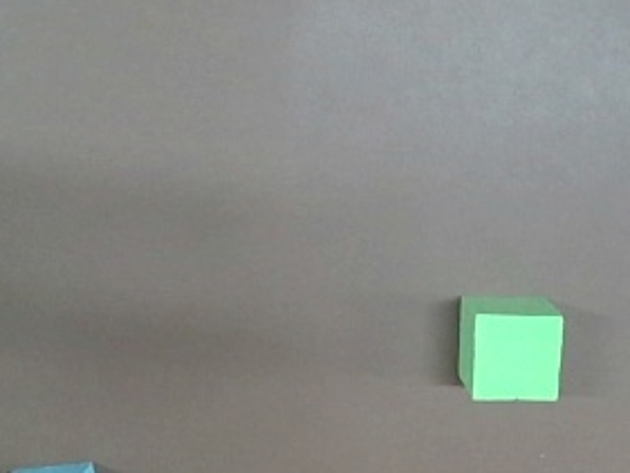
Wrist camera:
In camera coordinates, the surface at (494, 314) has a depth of 56 cm.
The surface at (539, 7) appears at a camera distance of 58 cm.
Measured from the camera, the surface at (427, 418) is 63 cm away.
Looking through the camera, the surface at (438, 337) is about 62 cm away.
